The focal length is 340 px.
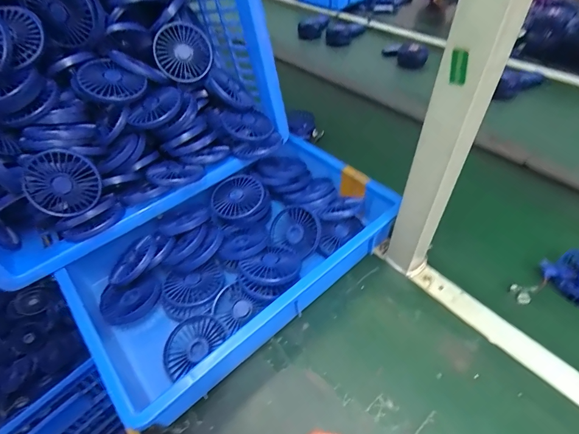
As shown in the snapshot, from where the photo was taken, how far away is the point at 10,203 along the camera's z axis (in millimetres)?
447

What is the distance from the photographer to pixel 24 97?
425mm

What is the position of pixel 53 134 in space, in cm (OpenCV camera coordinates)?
(-30.3, -10.5, 43.7)

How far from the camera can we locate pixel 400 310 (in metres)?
0.469

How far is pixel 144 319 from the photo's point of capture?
1.584 feet

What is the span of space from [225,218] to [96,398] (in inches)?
26.20

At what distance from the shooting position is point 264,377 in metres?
0.433

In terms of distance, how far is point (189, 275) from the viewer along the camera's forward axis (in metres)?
0.498

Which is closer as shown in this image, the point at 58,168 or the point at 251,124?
the point at 58,168

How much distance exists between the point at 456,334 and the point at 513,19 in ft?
1.164

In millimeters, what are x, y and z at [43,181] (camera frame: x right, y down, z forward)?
(-316, -46, 440)

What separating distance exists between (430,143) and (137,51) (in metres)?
0.459

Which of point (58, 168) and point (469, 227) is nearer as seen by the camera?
point (58, 168)

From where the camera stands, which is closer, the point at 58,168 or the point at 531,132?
the point at 58,168

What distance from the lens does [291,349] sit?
1.474ft

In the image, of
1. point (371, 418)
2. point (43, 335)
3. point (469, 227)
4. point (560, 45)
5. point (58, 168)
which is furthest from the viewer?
point (43, 335)

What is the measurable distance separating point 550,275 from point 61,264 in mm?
680

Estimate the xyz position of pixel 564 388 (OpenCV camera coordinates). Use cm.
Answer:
(31.0, 19.4, 39.5)

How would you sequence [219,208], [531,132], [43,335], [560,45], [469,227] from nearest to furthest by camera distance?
1. [219,208]
2. [469,227]
3. [531,132]
4. [560,45]
5. [43,335]

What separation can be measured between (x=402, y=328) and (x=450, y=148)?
0.239 metres

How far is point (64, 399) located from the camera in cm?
79.1

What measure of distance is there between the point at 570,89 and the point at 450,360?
2.689 ft

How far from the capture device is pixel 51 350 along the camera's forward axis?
3.299 ft
